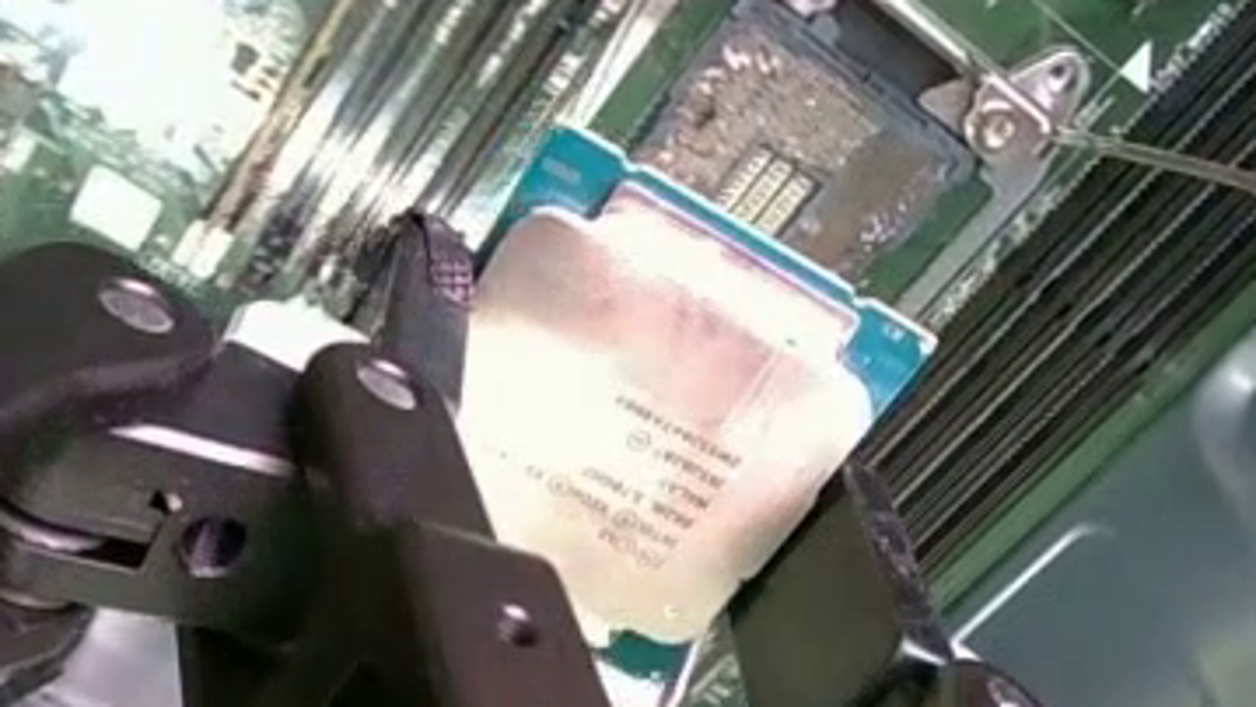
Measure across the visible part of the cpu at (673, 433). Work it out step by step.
Actual size ≈ 4.3 cm
Opposite edges: (473, 305), (803, 516)
Size in pixels = √((803 − 473)² + (516 − 305)²) = 392 px
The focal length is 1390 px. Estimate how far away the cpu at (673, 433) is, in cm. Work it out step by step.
Depth = focal length × actual size ÷ size in pixels = 1390 × 4.3 ÷ 392 = 15.2 cm
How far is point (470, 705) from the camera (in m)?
0.079
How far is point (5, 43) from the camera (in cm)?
23.9
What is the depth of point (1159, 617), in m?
0.244
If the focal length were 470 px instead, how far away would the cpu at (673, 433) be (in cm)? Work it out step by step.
Depth = focal length × actual size ÷ size in pixels = 470 × 4.3 ÷ 392 = 5.2 cm
